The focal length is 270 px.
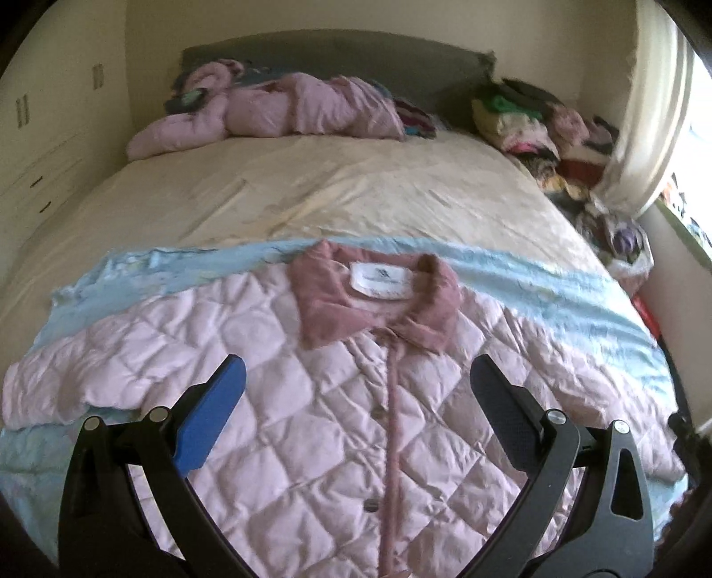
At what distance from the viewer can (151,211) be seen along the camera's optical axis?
1.954 feet

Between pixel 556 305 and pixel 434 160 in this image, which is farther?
pixel 434 160

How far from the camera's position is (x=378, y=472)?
21.5 centimetres

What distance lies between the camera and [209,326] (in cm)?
31.3

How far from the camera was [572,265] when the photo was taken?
531 millimetres

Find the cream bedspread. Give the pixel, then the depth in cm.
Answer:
[312, 187], 67.6 cm

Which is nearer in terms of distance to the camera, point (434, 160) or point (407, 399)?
point (407, 399)

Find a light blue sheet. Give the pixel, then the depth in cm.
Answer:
(134, 285), 37.9 cm

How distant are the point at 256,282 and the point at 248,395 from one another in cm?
16.5

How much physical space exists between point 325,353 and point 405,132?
1.16 m

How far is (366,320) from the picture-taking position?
0.34 metres

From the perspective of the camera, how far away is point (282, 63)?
4.111ft

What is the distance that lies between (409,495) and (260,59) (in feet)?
6.68

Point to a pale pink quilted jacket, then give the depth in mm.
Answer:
(338, 400), 271 mm

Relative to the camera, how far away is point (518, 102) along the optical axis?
106.2 centimetres

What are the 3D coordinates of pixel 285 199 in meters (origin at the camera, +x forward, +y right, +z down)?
(0.623, -0.168, -0.204)

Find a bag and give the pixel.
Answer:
(623,240)

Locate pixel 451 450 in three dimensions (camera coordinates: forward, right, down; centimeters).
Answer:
(23.2, 10.1, 17.3)

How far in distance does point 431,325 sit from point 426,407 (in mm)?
109

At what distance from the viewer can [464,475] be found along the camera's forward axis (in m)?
0.21

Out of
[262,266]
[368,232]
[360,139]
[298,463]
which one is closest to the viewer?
[298,463]
